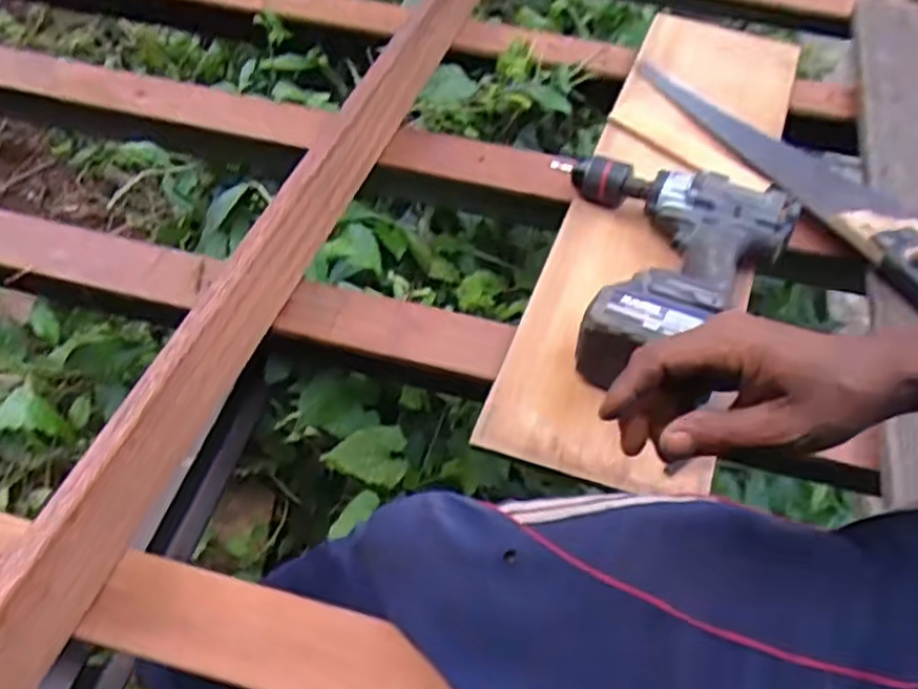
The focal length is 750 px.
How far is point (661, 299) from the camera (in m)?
0.645
